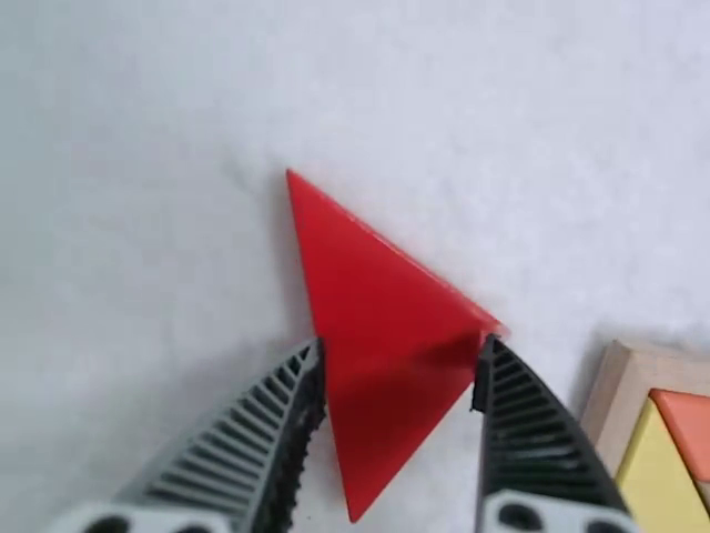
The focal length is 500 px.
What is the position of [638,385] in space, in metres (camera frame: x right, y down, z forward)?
(0.073, 0.030, 0.129)

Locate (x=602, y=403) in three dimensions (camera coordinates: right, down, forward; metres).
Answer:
(0.065, 0.036, 0.132)

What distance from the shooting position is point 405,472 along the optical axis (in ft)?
0.461

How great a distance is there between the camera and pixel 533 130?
0.372ft

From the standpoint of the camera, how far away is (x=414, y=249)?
123mm

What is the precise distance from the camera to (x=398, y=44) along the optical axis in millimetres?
111

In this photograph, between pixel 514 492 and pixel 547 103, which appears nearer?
pixel 514 492

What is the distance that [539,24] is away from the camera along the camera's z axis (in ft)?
0.351

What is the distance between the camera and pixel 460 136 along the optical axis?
115 millimetres

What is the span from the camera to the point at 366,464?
0.130m

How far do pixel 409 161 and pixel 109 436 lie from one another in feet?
0.342

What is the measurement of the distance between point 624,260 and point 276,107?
9.0cm

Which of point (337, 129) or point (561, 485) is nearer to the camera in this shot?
point (561, 485)

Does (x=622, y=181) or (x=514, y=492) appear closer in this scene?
(x=514, y=492)

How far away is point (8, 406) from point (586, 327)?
0.486ft

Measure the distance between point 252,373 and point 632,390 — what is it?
98 millimetres

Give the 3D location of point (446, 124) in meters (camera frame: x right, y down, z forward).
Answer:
(0.021, -0.033, 0.115)

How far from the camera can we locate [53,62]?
0.110m

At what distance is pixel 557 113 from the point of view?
112 millimetres

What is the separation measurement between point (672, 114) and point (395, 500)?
120mm
